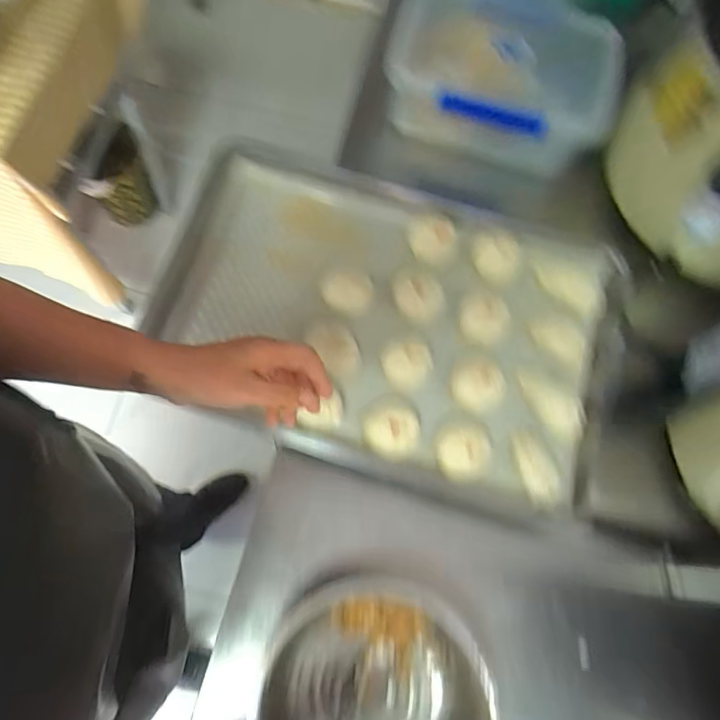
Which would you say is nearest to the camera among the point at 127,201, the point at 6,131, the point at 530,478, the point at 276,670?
the point at 276,670

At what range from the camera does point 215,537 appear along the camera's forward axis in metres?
1.265

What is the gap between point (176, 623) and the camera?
1.281 feet

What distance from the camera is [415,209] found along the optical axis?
2.378 feet

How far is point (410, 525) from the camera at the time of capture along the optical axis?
61.8 centimetres

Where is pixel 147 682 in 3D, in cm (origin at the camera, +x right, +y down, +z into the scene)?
(-17.6, 26.7, 37.1)

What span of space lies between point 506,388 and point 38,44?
1052 mm

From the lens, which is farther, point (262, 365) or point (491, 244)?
point (491, 244)

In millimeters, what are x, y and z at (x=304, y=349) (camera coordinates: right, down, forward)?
(-51, -7, 429)

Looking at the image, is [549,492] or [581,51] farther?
[581,51]

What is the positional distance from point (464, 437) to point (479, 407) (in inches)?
1.96

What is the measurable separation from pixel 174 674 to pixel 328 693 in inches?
7.83

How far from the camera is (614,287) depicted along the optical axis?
0.691m

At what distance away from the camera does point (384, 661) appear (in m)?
0.522

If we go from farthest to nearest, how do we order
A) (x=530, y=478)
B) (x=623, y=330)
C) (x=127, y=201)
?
1. (x=127, y=201)
2. (x=623, y=330)
3. (x=530, y=478)

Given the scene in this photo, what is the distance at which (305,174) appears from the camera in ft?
2.368

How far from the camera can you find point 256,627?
1.816 ft

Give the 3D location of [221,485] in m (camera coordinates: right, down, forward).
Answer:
(-0.389, 0.353, 1.307)

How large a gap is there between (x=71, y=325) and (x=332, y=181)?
45.5 centimetres

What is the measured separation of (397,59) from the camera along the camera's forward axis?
2.432 ft

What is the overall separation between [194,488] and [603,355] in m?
1.011

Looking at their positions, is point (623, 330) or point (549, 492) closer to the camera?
point (549, 492)

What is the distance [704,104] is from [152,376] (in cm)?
65.0
